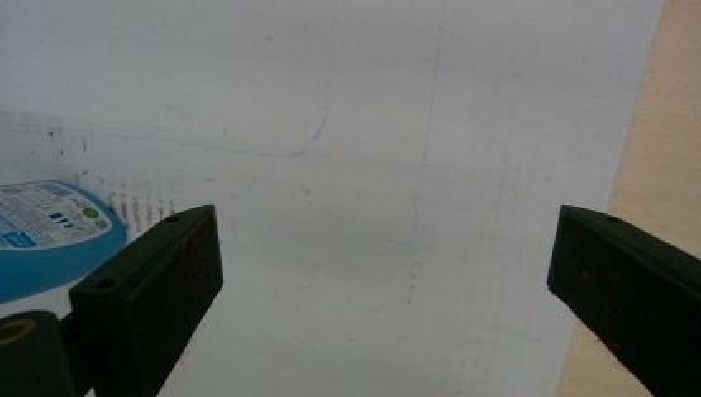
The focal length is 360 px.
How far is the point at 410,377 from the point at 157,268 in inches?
10.43

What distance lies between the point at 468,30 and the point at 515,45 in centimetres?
3.0

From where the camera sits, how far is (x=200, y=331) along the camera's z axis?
12.14 inches

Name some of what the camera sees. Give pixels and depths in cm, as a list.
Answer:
- white sheet (372, 164): 25.5 cm

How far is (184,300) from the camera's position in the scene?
7.4cm

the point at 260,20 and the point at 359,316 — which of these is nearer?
the point at 260,20

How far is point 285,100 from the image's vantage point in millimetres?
258

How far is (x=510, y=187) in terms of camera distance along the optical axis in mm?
242

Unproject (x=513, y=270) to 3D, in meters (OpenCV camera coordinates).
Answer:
(0.115, 0.051, 0.252)

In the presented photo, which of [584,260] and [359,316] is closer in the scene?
[584,260]

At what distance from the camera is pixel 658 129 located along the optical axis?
0.225 m

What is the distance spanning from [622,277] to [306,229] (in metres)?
0.221

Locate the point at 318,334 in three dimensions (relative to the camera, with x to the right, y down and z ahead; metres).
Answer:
(-0.026, 0.110, 0.289)

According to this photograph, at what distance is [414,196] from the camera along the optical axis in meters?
0.254

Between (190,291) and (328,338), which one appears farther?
(328,338)

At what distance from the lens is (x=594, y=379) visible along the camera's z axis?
0.258 metres

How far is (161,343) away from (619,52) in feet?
0.898

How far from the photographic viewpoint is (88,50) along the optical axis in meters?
0.279
